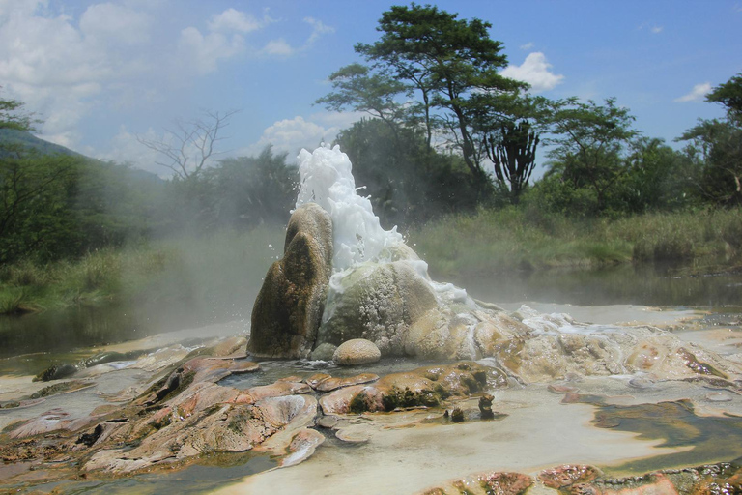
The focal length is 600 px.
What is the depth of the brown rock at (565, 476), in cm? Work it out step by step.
Opposite edges: (541, 481), (597, 469)
True span ≈ 26.6 cm
Span in the image = √((597 − 541)² + (481 − 469)²) = 57 px
Distance from the camera = focal length × true span / span in the image = 600 × 26.6 / 57 = 280.0 cm
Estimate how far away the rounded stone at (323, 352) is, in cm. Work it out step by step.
Opposite edges: (310, 352), (334, 352)
True span ≈ 22.7 cm
Span in the image = 334 − 310 = 24 px
Distance from the camera = focal length × true span / span in the image = 600 × 22.7 / 24 = 567.5 cm
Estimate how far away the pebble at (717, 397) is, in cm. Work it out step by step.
Opposite edges: (704, 397), (733, 396)
True span ≈ 19.3 cm
Span in the image = √((733 − 704)² + (397 − 396)²) = 29 px
Distance from the camera = focal length × true span / span in the image = 600 × 19.3 / 29 = 399.3 cm
